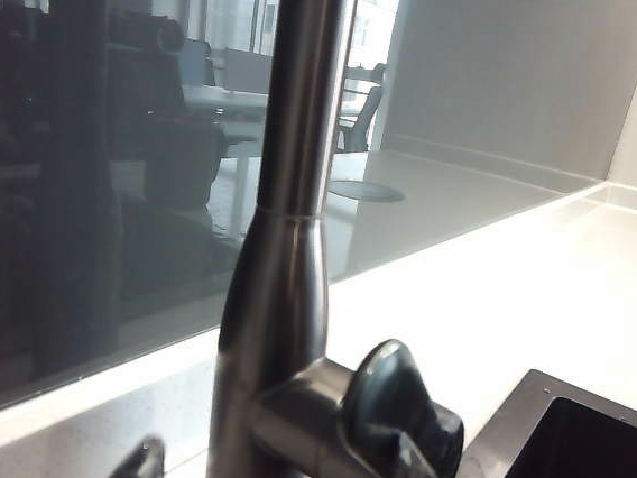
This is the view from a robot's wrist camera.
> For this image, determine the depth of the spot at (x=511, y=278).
0.612 metres
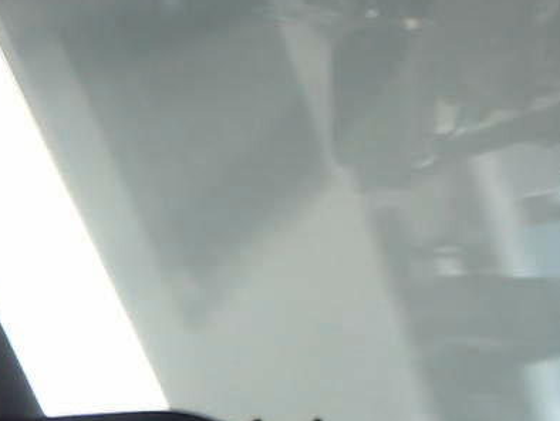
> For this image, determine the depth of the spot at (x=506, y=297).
0.302 metres
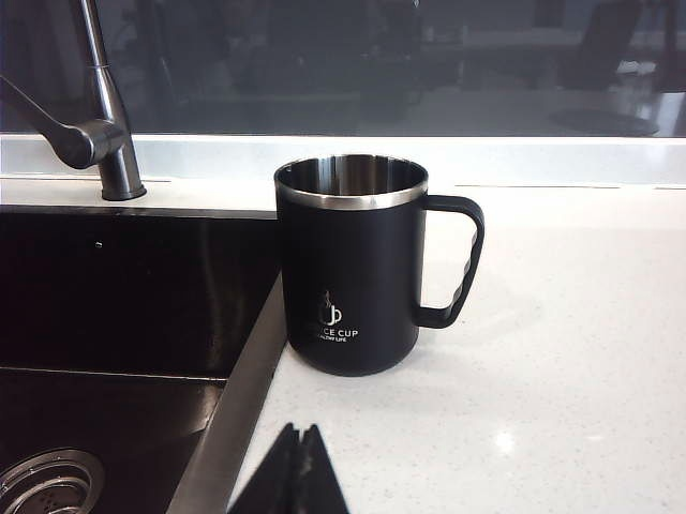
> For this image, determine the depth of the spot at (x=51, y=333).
0.545 metres
